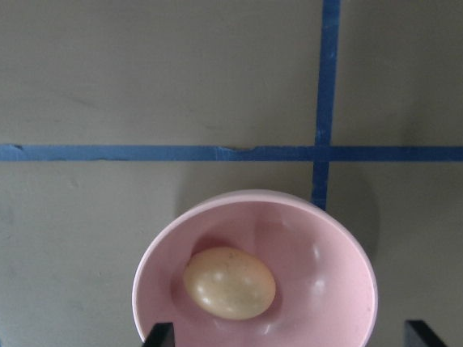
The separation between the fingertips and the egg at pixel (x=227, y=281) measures seven centimetres.
